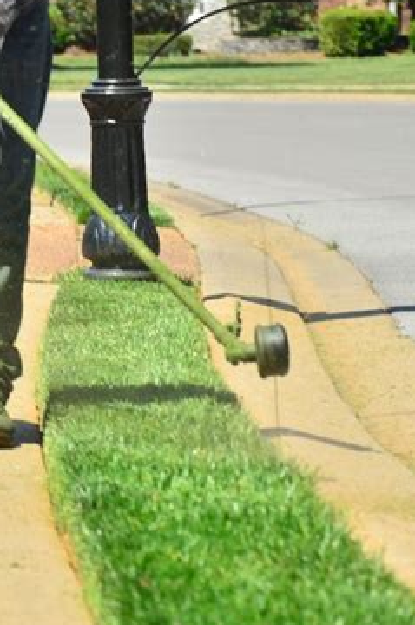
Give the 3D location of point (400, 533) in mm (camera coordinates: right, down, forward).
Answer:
(435, 500, 5109)

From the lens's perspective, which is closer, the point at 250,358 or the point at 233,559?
the point at 233,559

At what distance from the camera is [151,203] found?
43.1 feet

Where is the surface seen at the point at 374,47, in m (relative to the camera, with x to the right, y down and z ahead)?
(3.08, -4.89, 42.08)

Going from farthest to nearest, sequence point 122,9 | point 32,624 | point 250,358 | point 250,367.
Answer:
point 122,9 > point 250,367 > point 250,358 > point 32,624

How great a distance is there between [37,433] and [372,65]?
31.2 metres

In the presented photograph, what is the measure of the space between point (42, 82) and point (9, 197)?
354 mm

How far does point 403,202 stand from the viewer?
13883mm

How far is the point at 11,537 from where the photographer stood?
197 inches

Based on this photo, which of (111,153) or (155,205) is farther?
(155,205)

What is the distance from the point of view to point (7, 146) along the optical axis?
19.1ft

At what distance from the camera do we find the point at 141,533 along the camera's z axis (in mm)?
4690

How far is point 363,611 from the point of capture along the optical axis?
4.05 metres

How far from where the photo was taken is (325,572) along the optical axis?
4.39 metres

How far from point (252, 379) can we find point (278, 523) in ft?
8.86

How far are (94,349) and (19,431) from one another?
1.03 metres

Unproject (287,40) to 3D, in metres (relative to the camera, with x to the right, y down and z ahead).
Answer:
(1.60, -5.44, 45.53)

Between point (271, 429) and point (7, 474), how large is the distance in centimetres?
109

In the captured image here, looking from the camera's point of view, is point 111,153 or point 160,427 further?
point 111,153

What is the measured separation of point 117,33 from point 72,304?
146 centimetres

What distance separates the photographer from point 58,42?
4486 centimetres

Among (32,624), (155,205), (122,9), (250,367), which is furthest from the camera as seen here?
(155,205)

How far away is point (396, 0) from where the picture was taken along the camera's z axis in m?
46.2
